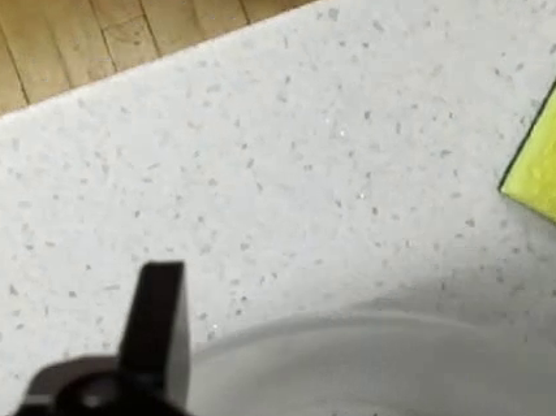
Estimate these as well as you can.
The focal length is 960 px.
### Can you tell how far the spot at pixel [254, 273] is from the camera? Tell me briefly.
About 317 millimeters.

### Q: distance between the bowl near [335, 358] and the spot at pixel [513, 0]? Answer in a sentence.
My estimate is 132 millimeters.

### what is distance between the spot at pixel [294, 376] and the spot at pixel [254, 273]
Answer in a sentence.
It comes to 37 millimeters.

### What is the distance between the camera and the bowl near [335, 358]? Tell me briefly.
Maybe 321 millimeters.

### Give me the depth of the spot at pixel [257, 319]. Tell me briefly.
Depth: 319 millimeters.

### How far would I have to move to get from the spot at pixel [257, 319] to the spot at pixel [147, 320] in a straight line? Tell me briefly.
roughly 184 millimeters

